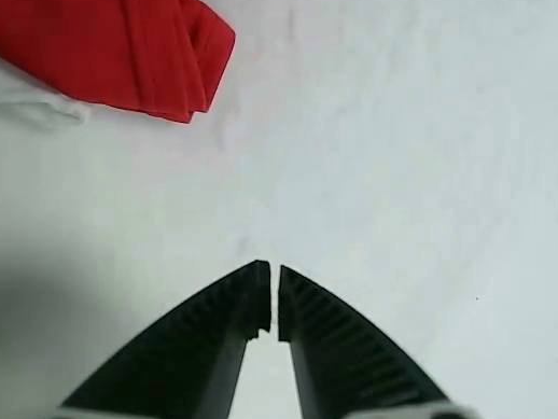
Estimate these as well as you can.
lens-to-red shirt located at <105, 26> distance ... 0.16 m
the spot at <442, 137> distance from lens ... 0.21 m
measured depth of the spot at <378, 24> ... 0.20 m
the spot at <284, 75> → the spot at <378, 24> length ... 0.04 m
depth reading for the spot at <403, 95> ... 0.20 m
